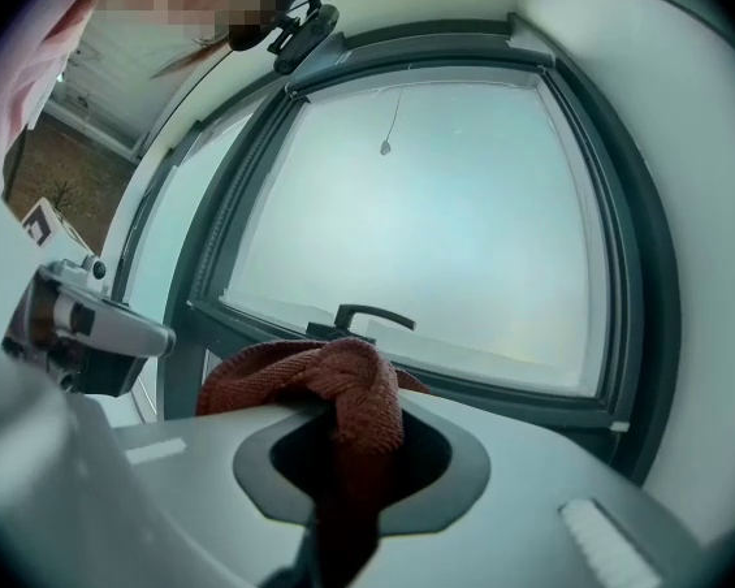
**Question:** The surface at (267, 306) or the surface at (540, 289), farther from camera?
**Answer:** The surface at (267, 306).

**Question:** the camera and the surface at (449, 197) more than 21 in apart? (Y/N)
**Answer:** N.

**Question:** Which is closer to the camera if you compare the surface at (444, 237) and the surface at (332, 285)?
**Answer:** The surface at (444, 237).

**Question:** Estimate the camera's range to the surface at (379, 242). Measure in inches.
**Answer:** 13.5 in.

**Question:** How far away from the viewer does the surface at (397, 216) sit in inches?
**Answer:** 13.5 in.

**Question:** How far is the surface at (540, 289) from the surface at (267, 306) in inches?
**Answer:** 20.0 in.

